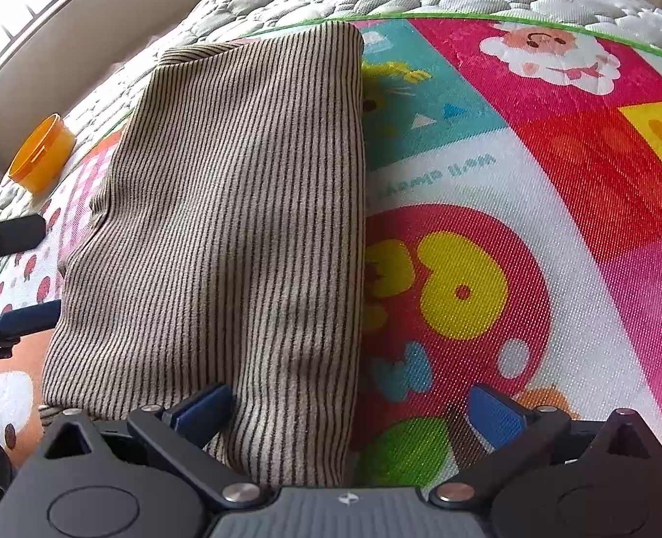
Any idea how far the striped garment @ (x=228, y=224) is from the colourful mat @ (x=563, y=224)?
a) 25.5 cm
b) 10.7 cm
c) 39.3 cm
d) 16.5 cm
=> d
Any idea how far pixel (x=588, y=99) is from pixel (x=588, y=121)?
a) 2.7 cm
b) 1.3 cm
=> a
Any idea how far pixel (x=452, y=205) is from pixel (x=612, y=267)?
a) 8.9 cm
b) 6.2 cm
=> a
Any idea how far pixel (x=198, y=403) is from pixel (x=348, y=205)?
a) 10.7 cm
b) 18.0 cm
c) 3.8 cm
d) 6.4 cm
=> a
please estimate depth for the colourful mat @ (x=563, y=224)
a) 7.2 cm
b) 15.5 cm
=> b
